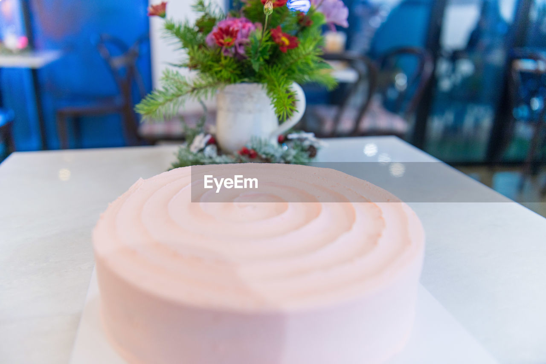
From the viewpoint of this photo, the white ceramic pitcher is 103.7 centimeters away.
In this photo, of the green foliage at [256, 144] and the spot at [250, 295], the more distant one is the green foliage at [256, 144].
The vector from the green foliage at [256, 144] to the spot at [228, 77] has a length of 12.7 centimeters.
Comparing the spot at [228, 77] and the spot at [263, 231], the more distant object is the spot at [228, 77].
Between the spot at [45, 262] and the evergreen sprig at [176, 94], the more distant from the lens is the evergreen sprig at [176, 94].
